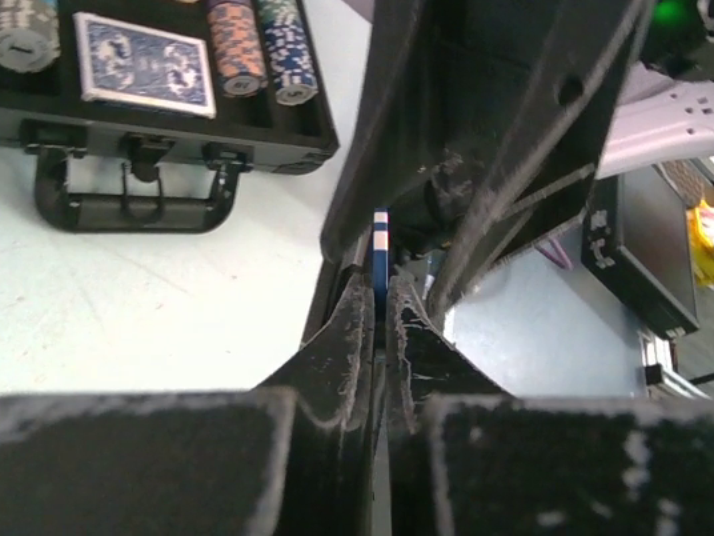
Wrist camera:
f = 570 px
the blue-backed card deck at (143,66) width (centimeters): 9
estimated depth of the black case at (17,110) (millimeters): 339
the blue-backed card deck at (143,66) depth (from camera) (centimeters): 40
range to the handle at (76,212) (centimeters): 37
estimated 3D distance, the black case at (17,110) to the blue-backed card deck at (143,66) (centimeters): 9
